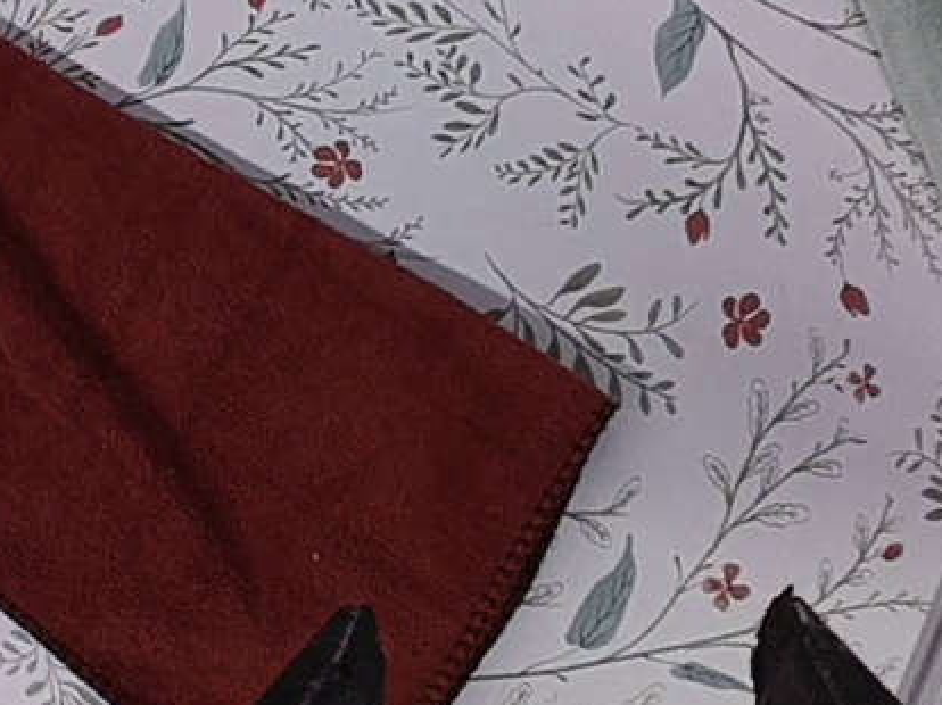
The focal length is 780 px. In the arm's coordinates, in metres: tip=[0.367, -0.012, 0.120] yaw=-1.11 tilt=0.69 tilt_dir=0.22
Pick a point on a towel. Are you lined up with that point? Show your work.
Towel: at (176, 417)
Where the gripper would land if lowered straight down: (497, 536)
Error right in the image ≈ -0.086 m
Error up in the image ≈ 0.029 m
Image right, in the arm's axes = (cos(yaw), sin(yaw)) = (cos(-1.11), sin(-1.11)) = (0.445, -0.896)
Image up, in the arm's axes = (-sin(yaw), cos(yaw)) = (0.896, 0.445)
Move = error right * image right + error up * image up = -0.086 * (0.445, -0.896) + 0.029 * (0.896, 0.445) = (-0.012, 0.090) m
New position = tip + move = (0.367, -0.012) + (-0.012, 0.090) = (0.355, 0.078) m
Distance to move = sqrt((-0.012)^2 + 0.090^2) = 0.091 m
Lined up (within 0.02 m)? 0.091 >= 0.02, so no
